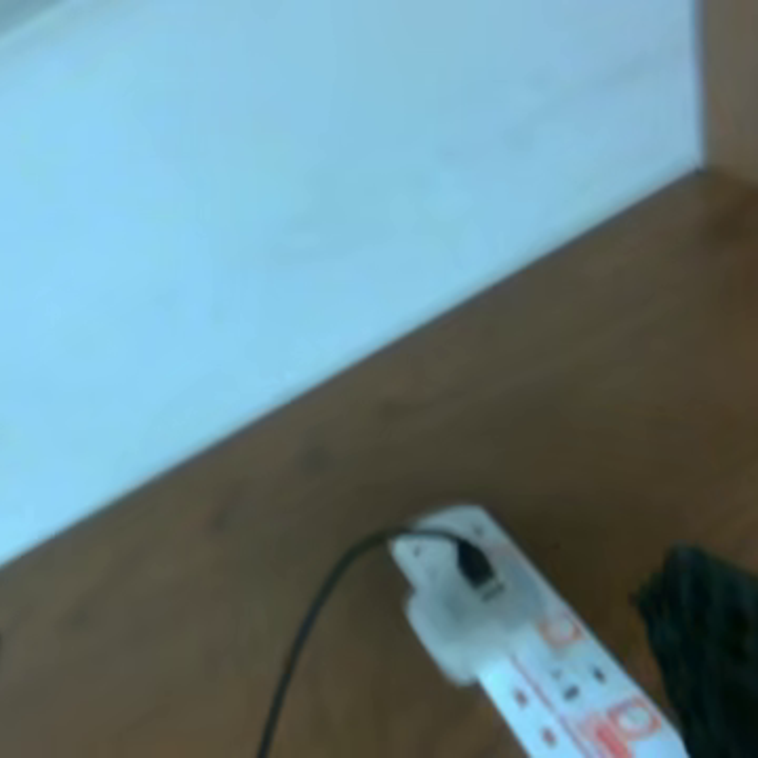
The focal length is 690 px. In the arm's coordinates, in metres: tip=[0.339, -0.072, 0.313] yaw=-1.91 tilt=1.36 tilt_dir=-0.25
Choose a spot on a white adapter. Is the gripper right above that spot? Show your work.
White adapter: pixel (508, 641)
Where the gripper would land: below the picture
Offset right in the picture ≈ 0.019 m
Offset up in the picture ≈ 0.149 m
Picture right, in the arm's axes = (cos(yaw), sin(yaw)) = (cos(-1.91), sin(-1.91)) = (-0.333, -0.943)
Picture up, in the arm's axes = (-sin(yaw), cos(yaw)) = (0.943, -0.333)
Move = offset right × picture right + offset up × picture up = 0.019 × (-0.333, -0.943) + 0.149 × (0.943, -0.333) = (0.134, -0.068) m
New position = tip + move = (0.339, -0.072) + (0.134, -0.068) = (0.473, -0.140) m
Distance to move = √(0.134² + (-0.068)²) = 0.150 m
Lined up (within 0.02 m)? 0.150 ≥ 0.02, so no
